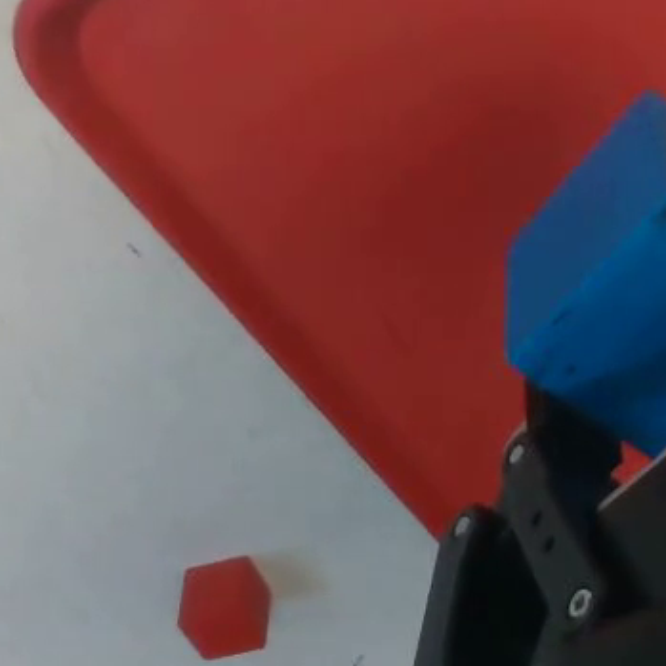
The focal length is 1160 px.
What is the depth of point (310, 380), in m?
0.421
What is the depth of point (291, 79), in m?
0.353
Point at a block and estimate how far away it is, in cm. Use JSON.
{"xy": [228, 600], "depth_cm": 48.7}
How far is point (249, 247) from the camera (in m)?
0.392
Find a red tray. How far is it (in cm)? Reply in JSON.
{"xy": [338, 124], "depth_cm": 36.4}
